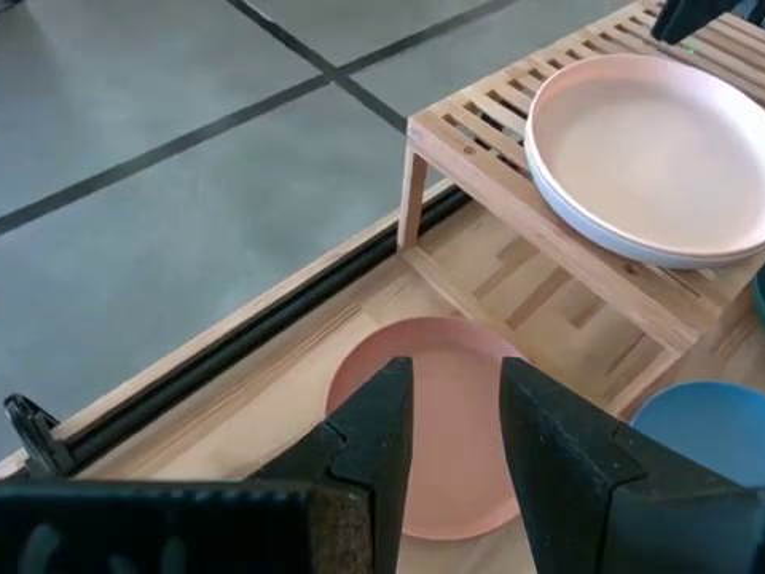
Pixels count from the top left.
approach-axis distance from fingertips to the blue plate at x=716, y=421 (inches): 11
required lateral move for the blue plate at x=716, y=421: right
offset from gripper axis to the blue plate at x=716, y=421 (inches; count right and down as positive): (10, 8)
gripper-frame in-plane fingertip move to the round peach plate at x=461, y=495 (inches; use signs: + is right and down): (1, 9)
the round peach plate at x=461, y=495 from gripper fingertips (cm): 32
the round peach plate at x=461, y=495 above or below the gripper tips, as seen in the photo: below
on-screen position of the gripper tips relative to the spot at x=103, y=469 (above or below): above
